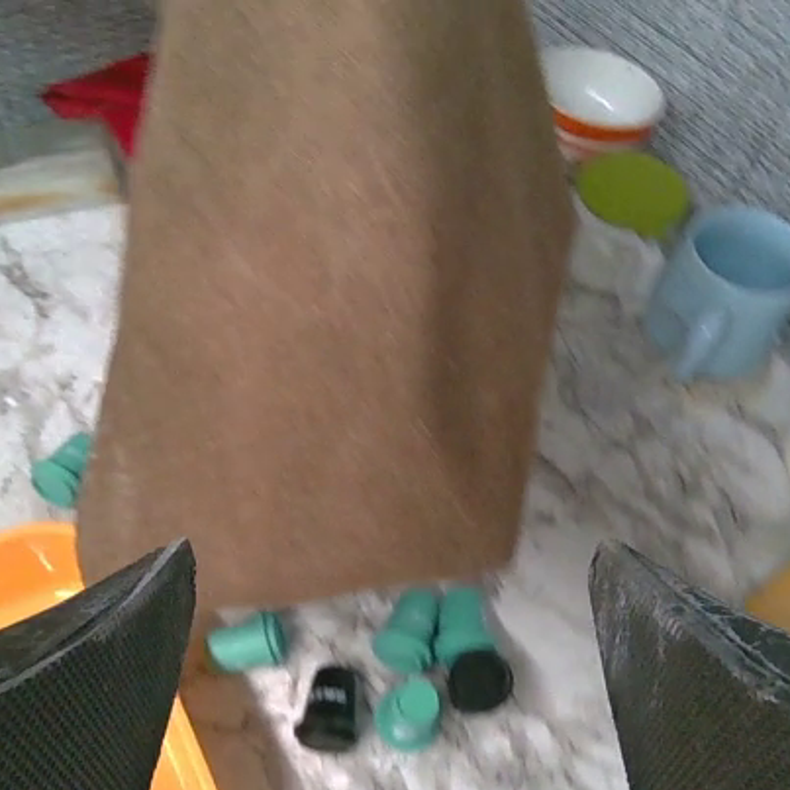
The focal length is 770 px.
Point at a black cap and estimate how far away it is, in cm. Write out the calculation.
Position in the image: (481, 677)
Endpoints: (449, 681), (512, 681)
Apparent span = 512 - 449 = 63 px
Actual span: about 3.4 cm
Depth = focal length * actual span / apparent span = 770 * 3.4 / 63 = 41.6 cm
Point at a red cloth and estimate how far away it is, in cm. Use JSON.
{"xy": [110, 93], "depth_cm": 64.9}
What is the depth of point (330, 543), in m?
0.257
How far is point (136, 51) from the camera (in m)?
0.722
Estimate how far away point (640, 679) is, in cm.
11.8
